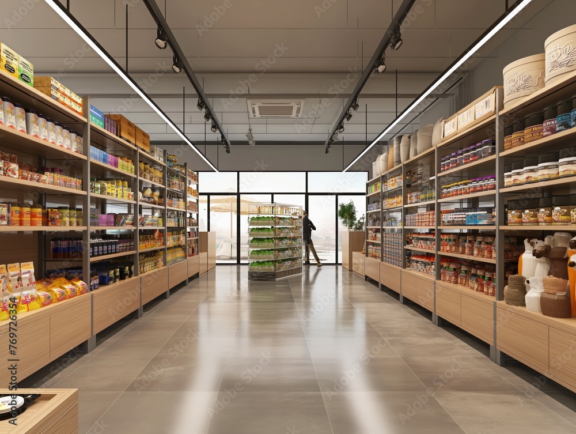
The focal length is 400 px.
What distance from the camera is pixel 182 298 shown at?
772 centimetres

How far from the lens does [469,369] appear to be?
3848 mm

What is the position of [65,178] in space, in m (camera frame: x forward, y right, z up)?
(4.21, -2.35, 0.40)

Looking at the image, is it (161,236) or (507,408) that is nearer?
(507,408)

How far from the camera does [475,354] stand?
4312mm

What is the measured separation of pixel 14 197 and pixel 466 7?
621cm

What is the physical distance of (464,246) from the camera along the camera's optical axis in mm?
5188

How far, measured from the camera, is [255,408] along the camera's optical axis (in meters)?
3.03

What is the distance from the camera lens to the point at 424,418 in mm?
2867

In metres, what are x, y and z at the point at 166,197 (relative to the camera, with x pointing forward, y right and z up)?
(8.02, -2.44, 0.39)

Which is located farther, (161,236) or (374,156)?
(374,156)

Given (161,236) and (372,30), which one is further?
(161,236)

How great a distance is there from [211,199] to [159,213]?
633 cm

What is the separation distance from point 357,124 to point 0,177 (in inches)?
389

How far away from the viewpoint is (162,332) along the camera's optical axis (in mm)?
5242

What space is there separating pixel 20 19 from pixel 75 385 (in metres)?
5.38

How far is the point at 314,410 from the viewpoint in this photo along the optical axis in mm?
3006

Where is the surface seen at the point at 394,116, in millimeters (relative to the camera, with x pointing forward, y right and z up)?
(10570, 2823, 2662)

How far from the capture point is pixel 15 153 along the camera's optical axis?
4203 mm

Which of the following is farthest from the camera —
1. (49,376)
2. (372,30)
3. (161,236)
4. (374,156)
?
(374,156)

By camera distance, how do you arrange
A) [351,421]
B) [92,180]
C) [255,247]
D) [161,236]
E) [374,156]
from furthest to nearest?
[374,156]
[255,247]
[161,236]
[92,180]
[351,421]

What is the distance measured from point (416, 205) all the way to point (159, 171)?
193 inches

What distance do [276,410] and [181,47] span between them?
6.02 metres
